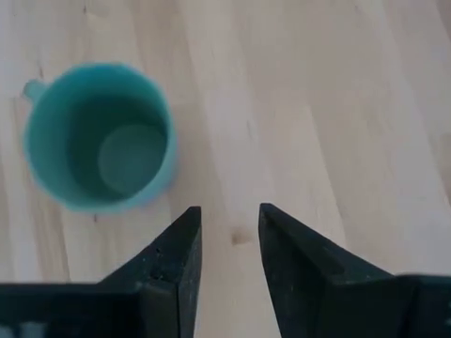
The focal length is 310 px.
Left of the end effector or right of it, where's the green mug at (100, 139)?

Looks like left.

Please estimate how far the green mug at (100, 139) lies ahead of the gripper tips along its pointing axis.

Around 15.4 centimeters to go.

